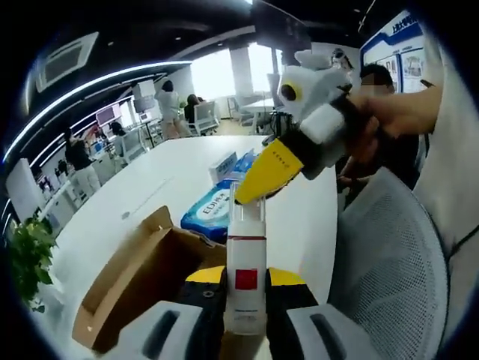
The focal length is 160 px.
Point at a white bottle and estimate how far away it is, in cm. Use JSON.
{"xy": [245, 274], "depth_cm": 9.5}
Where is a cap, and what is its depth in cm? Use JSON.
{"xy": [246, 211], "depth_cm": 11.3}
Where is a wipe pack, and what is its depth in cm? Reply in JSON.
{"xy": [211, 214], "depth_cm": 32.3}
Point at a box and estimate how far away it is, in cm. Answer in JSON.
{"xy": [138, 281], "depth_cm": 16.7}
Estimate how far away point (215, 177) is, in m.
0.44
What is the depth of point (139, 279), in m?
0.17
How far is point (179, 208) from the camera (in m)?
0.41
